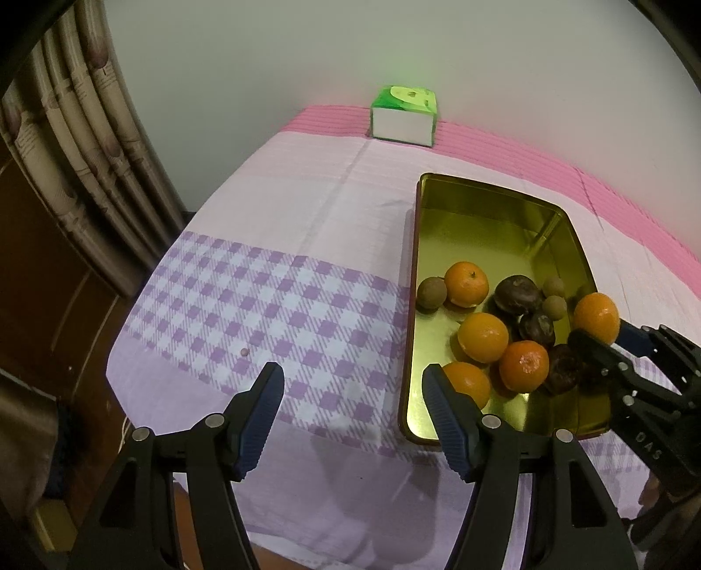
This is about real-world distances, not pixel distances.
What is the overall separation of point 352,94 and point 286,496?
1.955ft

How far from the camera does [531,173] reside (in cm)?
32.7

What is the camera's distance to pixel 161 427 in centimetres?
16.5

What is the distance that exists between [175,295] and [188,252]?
55mm

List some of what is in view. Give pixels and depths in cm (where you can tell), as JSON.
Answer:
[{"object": "checked purple cloth", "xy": [272, 307], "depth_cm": 21.9}, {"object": "curtain", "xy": [88, 145]}, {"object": "gold metal tin", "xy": [491, 197], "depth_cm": 24.0}]

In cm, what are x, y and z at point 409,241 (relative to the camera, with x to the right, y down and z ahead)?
(5.6, -5.2, 25.1)

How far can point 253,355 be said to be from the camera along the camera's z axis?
0.199 metres

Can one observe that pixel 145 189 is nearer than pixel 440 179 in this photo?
No

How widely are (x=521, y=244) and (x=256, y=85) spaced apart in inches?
23.28

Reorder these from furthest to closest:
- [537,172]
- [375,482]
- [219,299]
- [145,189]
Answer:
1. [145,189]
2. [537,172]
3. [219,299]
4. [375,482]

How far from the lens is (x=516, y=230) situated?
257mm

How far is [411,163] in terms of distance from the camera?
0.325m

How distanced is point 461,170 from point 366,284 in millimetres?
235

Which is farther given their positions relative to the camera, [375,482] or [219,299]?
[219,299]

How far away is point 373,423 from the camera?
0.172m

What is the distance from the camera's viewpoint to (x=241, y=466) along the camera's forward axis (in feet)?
0.203

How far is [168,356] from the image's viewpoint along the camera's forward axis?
7.74 inches

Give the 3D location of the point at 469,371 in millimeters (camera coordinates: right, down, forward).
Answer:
(77, 49, 158)
